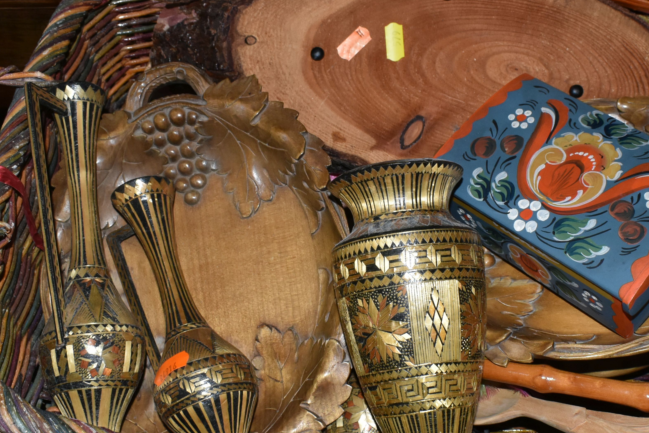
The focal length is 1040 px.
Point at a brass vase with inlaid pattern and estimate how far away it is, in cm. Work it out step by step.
Pixel: (89, 288)
Edge pixels: (74, 83), (96, 424)
Apparent size = sqrt((96 - 74)^2 + (424 - 83)^2) = 342 px
True size: about 21.0 cm
Depth = focal length * true size / apparent size = 1040 * 21.0 / 342 = 63.9 cm
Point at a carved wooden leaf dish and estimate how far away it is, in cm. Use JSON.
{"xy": [237, 245], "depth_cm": 73.9}
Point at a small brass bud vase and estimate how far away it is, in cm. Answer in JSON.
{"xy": [414, 321], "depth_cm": 60.7}
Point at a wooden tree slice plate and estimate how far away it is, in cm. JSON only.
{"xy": [431, 33], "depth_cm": 80.6}
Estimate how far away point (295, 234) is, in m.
0.735
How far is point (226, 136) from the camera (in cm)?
74.4
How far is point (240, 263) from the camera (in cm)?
73.6
